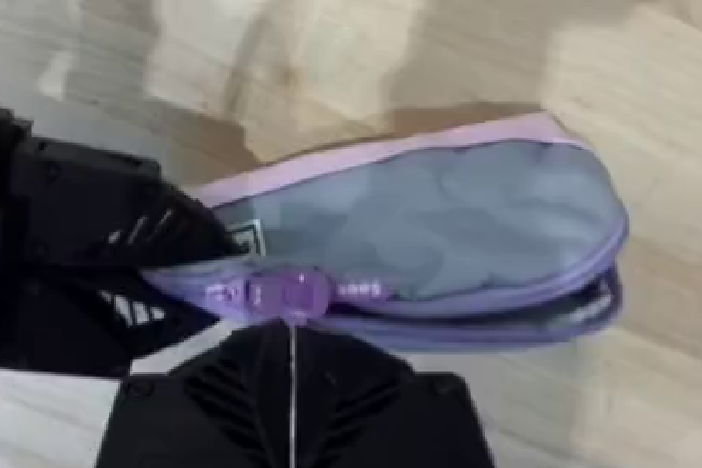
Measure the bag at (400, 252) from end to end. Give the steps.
Physical size: about 18.0 cm
Endpoints: (169, 293), (625, 213)
Apparent size = sqrt((625 - 169)^2 + (293 - 213)^2) = 463 px
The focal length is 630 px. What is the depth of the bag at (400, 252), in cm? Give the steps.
Depth = focal length * physical size / apparent size = 630 * 18.0 / 463 = 24.5 cm
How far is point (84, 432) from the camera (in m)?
0.41
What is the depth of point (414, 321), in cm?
24.6
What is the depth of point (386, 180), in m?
0.27
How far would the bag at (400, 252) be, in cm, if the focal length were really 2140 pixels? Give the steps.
Depth = focal length * physical size / apparent size = 2140 * 18.0 / 463 = 83.2 cm
